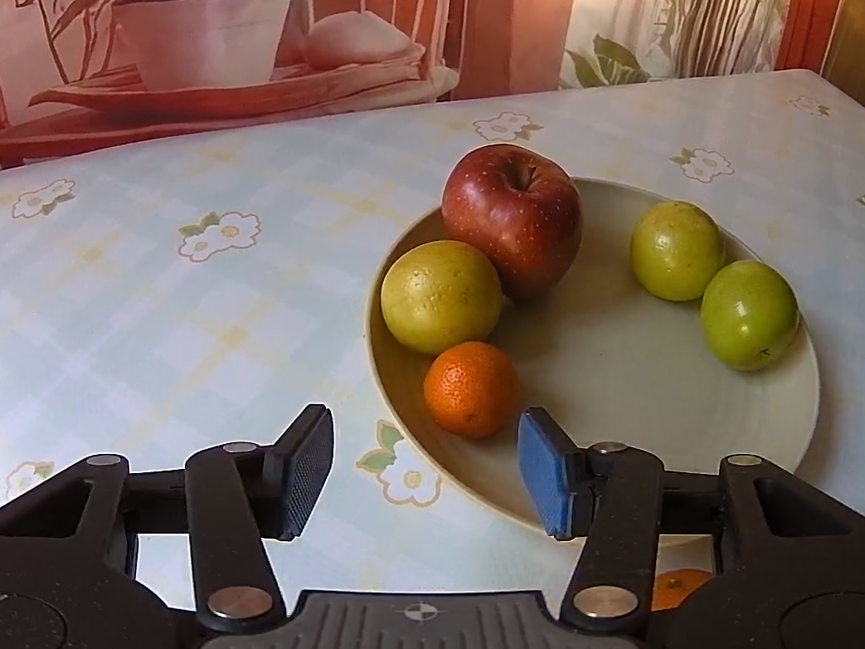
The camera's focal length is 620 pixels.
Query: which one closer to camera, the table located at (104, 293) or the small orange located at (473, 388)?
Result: small orange
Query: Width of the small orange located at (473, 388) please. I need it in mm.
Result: 34
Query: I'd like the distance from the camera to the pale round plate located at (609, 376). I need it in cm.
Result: 25
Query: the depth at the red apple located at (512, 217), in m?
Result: 0.25
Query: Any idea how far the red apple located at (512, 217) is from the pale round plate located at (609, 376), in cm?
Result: 8
